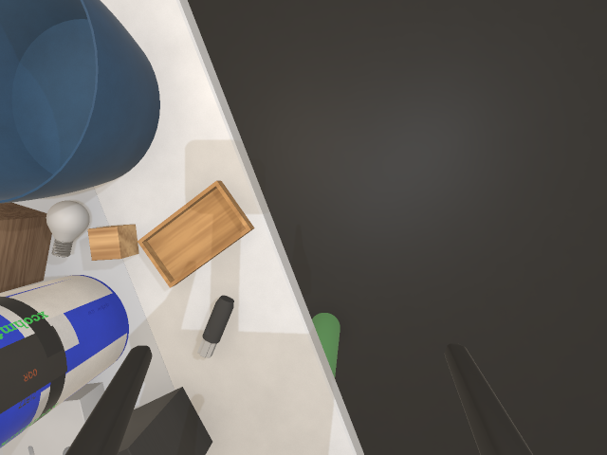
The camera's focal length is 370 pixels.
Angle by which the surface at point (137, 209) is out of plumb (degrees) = 90°
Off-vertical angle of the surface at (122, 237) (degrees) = 1°
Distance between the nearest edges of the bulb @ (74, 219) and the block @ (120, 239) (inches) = 0.4 inches
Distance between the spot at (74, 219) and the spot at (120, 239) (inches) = 1.7 inches
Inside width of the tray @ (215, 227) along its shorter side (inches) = 1.6 inches
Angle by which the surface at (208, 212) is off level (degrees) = 0°
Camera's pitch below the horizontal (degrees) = 80°
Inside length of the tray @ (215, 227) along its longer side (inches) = 3.2 inches
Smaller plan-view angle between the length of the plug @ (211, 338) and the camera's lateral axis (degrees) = 67°
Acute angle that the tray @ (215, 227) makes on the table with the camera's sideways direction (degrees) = 35°
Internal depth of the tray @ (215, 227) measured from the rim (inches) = 0.3 inches
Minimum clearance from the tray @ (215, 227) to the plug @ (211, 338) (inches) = 1.2 inches
